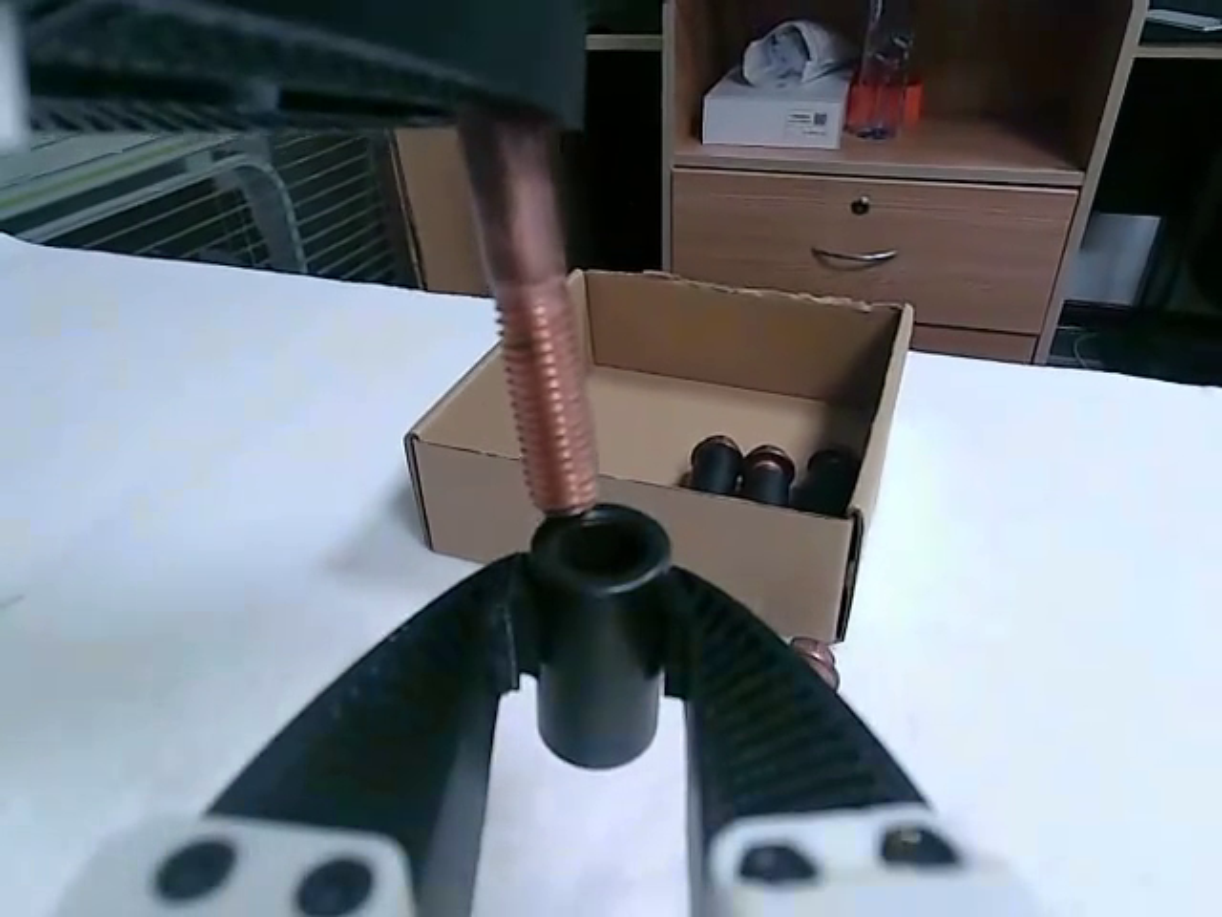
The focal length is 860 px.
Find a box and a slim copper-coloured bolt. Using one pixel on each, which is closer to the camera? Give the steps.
Box: at (749, 115), depth ~ 115.9 cm
Slim copper-coloured bolt: at (506, 144), depth ~ 10.4 cm
Compare the depths: 10.4 < 115.9
Answer: slim copper-coloured bolt
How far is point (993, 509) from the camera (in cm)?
33.3
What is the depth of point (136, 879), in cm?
7.0
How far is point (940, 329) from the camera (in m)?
1.168
